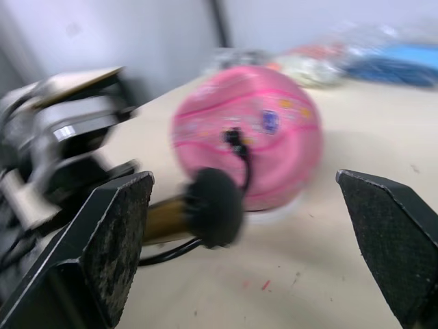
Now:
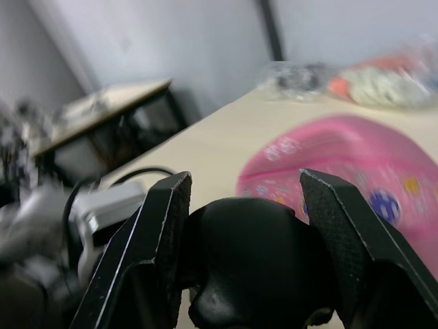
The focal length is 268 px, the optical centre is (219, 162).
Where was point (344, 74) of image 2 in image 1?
[278, 59]
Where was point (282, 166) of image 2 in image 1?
[206, 103]
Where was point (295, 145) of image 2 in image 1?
[216, 86]
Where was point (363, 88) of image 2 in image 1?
[290, 70]
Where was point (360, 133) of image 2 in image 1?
[258, 74]
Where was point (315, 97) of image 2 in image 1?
hidden
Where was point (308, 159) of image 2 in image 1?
[224, 96]
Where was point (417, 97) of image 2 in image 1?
[327, 76]
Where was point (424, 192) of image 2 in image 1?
[293, 108]
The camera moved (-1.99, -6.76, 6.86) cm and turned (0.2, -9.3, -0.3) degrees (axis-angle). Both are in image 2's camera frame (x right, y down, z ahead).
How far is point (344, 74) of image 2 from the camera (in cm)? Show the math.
Match in image 1: (278, 59)
Lens distortion: small
With the camera's turn undone = (278, 59) rotated by (-0.2, 9.3, 0.3) degrees = (326, 55)
Disparity in y = 55 - 74 = -19 px
Pixels from centre = 55 - 162 = -107 px
Depth = (focal length * move down - pixels from centre * move ahead) / disparity = (268 * (-6.76) - (-107) * 6.86) / (-19) = (-1811.68 - (-734.02)) / (-19) = -1077.66 / (-19) = 56.7 cm
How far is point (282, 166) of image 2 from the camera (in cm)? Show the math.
Match in image 1: (206, 103)
Lens distortion: small
With the camera's turn undone = (206, 103) rotated by (-0.2, 9.3, 0.3) degrees = (250, 104)
Disparity in y = 104 - 166 = -62 px
Pixels from centre = 104 - 162 = -58 px
Depth = (focal length * move down - pixels from centre * move ahead) / disparity = (268 * (-6.76) - (-58) * 6.86) / (-62) = (-1811.68 - (-397.88)) / (-62) = -1413.8 / (-62) = 22.8 cm
